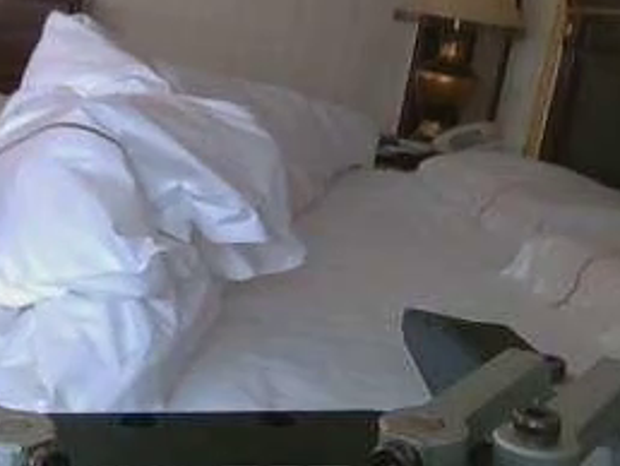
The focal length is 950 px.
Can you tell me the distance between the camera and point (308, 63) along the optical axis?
445.8 centimetres

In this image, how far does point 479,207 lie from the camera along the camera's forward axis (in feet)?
7.259

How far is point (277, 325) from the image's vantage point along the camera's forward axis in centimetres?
121.9

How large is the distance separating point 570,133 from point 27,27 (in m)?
2.192

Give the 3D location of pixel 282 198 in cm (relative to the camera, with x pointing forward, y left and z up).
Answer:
(111.1, 3.4, 4.1)

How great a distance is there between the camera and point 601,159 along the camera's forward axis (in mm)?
2576

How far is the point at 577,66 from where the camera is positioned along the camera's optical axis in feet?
9.017

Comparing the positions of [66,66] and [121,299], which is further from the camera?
[66,66]

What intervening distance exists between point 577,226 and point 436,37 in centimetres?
242.3

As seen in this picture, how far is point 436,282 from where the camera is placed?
5.379 ft

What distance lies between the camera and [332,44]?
4.453 meters

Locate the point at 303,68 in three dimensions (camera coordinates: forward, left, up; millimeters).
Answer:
(4460, 30, 772)

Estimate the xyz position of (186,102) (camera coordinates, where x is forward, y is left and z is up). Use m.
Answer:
(1.109, 0.145, 0.154)

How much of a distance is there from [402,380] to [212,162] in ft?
1.107

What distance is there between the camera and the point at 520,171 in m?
2.393

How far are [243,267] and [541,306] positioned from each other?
2.206ft

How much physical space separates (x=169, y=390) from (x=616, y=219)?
130.3 cm

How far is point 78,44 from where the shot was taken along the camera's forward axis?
1.224 meters

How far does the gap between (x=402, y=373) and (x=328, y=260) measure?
46.0cm
